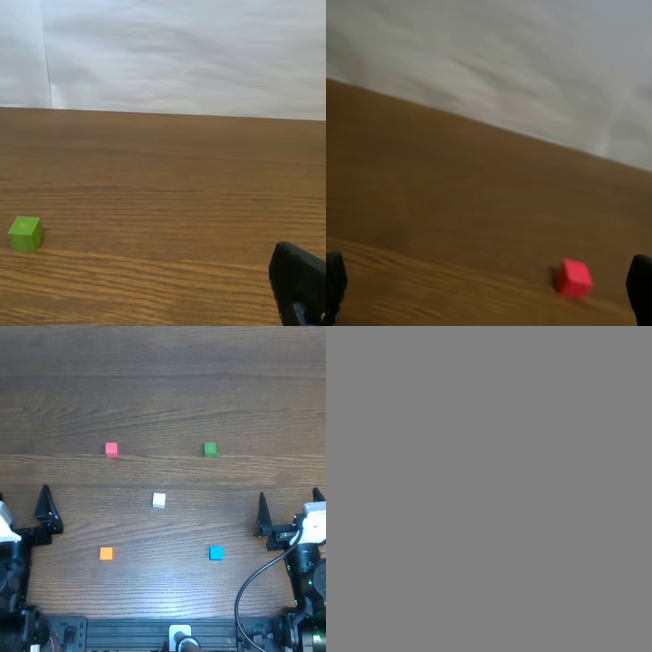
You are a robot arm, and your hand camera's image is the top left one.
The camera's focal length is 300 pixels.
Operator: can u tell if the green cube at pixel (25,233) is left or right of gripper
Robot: left
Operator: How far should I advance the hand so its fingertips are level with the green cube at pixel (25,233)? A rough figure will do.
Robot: ~14 cm
